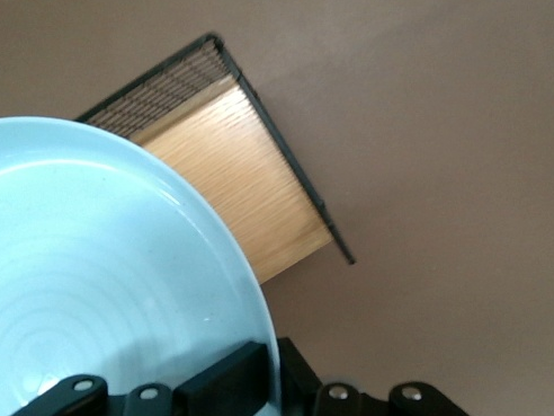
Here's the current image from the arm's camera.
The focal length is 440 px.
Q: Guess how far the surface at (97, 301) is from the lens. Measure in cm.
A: 15.8 centimetres.
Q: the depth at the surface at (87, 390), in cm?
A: 10.8 centimetres.
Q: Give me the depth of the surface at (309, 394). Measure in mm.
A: 115 millimetres.
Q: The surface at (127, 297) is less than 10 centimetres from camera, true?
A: No.
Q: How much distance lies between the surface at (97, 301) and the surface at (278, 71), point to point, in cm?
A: 38.1 centimetres.
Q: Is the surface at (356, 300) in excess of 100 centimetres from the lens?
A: No.
